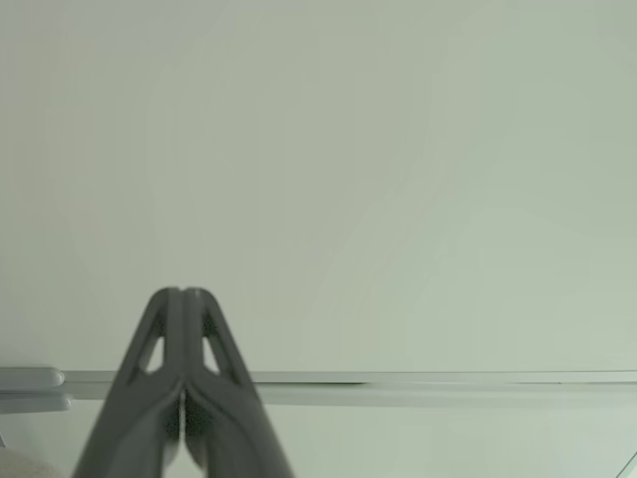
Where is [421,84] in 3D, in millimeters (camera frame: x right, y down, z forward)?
(105, -166, 669)

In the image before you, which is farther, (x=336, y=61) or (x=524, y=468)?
(x=524, y=468)

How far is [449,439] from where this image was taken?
0.979m

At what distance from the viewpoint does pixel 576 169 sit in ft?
2.492

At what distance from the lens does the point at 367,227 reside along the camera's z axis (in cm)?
75.5

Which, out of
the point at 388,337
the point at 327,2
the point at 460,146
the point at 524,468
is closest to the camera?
the point at 327,2

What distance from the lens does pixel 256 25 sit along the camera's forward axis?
60.4 cm

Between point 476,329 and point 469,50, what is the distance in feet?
1.336

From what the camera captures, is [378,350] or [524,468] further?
[524,468]

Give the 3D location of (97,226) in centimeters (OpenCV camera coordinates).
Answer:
(-28.8, -2.1, 68.6)

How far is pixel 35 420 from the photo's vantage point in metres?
0.845

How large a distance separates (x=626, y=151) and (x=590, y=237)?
11.7 cm

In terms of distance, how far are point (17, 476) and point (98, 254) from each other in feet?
1.032

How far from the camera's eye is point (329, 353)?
86.6cm

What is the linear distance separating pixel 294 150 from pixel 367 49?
0.130 metres

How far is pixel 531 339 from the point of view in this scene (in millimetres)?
905

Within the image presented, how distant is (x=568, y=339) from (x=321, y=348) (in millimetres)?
362

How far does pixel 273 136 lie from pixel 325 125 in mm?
60

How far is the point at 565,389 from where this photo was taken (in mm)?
958

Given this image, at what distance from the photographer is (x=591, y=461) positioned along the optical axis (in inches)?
41.78

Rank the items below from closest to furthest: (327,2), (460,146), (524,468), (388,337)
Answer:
(327,2) → (460,146) → (388,337) → (524,468)

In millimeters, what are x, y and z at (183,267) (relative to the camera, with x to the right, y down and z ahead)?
(-184, 37, 742)

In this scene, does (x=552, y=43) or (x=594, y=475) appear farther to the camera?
(x=594, y=475)
